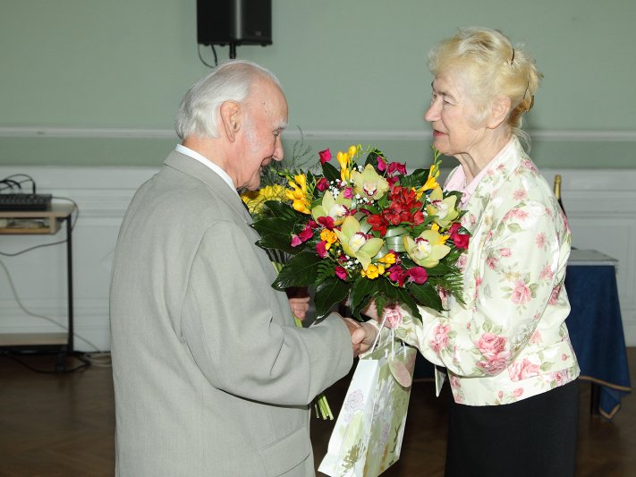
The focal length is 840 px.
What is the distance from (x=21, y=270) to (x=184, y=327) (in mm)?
4207

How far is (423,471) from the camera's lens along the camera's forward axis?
12.2 feet

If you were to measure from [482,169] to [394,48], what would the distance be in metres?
3.70

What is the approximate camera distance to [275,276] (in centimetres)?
184

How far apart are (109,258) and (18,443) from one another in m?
1.71

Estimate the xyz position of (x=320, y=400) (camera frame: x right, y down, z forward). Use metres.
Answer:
(0.01, 0.44, 2.29)

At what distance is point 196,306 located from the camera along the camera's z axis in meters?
1.63

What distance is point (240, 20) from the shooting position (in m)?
5.05

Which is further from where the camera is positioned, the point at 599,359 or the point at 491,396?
the point at 599,359

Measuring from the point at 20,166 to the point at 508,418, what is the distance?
4.26m

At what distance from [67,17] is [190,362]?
430 centimetres

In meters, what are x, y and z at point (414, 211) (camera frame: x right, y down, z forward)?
(0.21, -0.06, 1.83)

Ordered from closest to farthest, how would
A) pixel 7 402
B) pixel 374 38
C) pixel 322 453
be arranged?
pixel 322 453
pixel 7 402
pixel 374 38

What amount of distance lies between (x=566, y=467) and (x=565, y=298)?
1.40 feet

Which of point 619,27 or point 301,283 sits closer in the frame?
point 301,283

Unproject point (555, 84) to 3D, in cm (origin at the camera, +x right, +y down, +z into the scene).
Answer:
(165, -107, 577)

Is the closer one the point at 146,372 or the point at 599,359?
the point at 146,372

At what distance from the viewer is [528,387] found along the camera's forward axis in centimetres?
198

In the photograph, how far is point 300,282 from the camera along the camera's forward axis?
1793mm

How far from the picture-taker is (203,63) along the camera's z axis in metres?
5.51

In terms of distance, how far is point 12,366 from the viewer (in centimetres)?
532

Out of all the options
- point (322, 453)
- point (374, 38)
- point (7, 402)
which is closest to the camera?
point (322, 453)

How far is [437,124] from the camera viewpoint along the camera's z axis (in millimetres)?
2168
